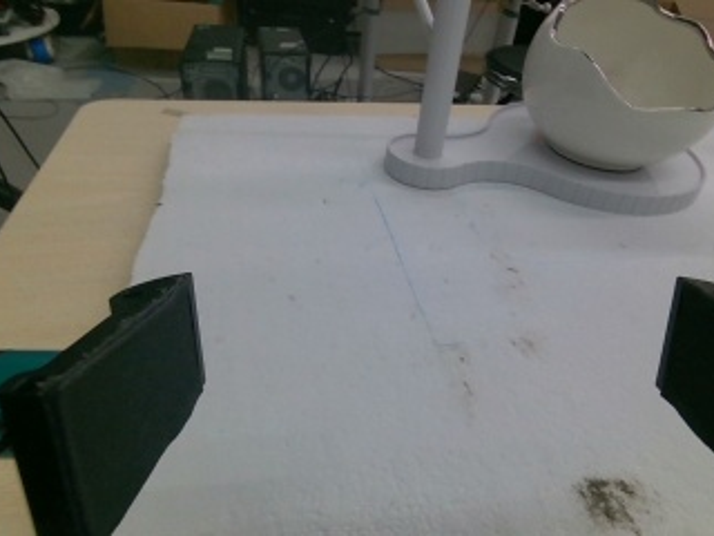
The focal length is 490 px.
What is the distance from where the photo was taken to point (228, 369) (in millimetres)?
201

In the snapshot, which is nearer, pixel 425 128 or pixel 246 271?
pixel 246 271

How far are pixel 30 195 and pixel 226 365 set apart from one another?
0.710 ft

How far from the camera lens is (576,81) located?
0.298 metres

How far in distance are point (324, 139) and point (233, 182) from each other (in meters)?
0.091

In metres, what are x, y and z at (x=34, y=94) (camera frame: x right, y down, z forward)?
(-1.291, -0.695, 1.997)

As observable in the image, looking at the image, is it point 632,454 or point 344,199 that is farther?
point 344,199

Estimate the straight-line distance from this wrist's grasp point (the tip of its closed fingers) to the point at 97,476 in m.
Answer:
0.073

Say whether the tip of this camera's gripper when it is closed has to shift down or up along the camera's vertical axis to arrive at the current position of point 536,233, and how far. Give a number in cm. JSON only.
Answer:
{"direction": "up", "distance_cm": 2.9}

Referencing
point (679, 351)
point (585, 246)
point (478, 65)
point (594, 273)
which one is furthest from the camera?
point (478, 65)

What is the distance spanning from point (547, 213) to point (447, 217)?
0.072 m

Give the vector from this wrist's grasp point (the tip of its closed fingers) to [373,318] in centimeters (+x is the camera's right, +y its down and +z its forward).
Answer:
(-0.7, 1.6, 11.6)

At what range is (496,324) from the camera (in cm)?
23.1

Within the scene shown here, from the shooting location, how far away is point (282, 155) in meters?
0.352

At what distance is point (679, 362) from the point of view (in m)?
0.086

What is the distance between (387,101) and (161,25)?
3.431 ft

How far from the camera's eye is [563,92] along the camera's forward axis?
30.8 centimetres

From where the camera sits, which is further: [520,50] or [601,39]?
[520,50]

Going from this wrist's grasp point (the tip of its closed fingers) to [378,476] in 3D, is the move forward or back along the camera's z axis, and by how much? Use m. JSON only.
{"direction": "forward", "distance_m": 0.055}

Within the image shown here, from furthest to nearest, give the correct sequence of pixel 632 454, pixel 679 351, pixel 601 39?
pixel 601 39 → pixel 632 454 → pixel 679 351

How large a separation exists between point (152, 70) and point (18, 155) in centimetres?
87.7

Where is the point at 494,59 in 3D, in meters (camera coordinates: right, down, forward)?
(0.372, -0.566, 1.291)

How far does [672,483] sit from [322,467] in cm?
12.9

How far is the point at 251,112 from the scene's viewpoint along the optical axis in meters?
0.446

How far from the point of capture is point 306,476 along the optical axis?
6.57 inches

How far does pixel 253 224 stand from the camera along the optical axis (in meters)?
0.283

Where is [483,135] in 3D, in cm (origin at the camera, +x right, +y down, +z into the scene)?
(9.8, -10.4, 37.3)
